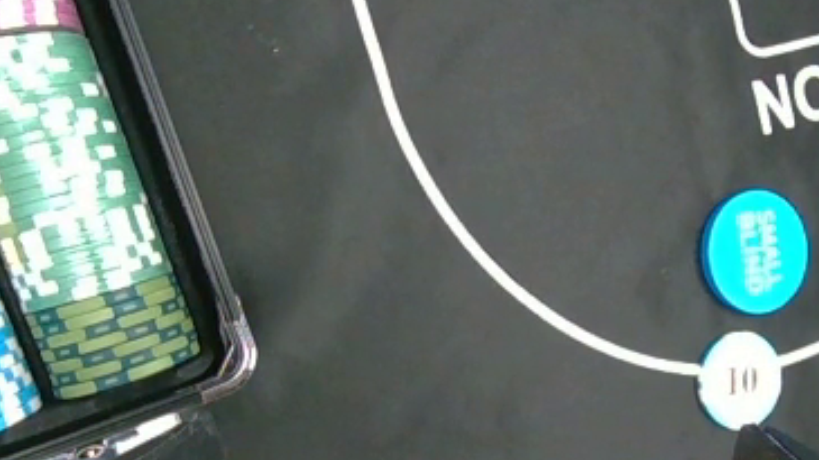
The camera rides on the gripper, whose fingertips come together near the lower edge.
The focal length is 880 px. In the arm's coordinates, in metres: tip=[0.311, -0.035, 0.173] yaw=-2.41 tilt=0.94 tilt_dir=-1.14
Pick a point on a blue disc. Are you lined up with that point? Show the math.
Blue disc: at (755, 238)
Spot straight below the gripper: (312, 394)
Gap right in the picture ≈ 0.176 m
Gap up in the picture ≈ 0.060 m
Picture right, in the arm's axes = (cos(yaw), sin(yaw)) = (cos(-2.41), sin(-2.41)) = (-0.744, -0.668)
Picture up, in the arm's axes = (-sin(yaw), cos(yaw)) = (0.668, -0.744)
Move = gap right × picture right + gap up × picture up = 0.176 × (-0.744, -0.668) + 0.060 × (0.668, -0.744) = (-0.091, -0.162) m
Target = tip + move = (0.311, -0.035) + (-0.091, -0.162) = (0.220, -0.197) m
Distance to move = √((-0.091)² + (-0.162)²) = 0.186 m
Lined up (within 0.02 m)? 0.186 ≥ 0.02, so no
